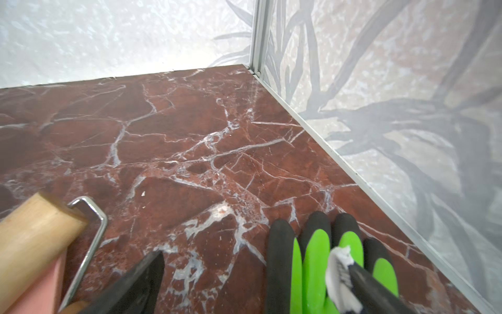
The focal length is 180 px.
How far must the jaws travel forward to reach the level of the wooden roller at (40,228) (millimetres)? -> 22
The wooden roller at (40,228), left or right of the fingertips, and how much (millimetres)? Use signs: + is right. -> -138
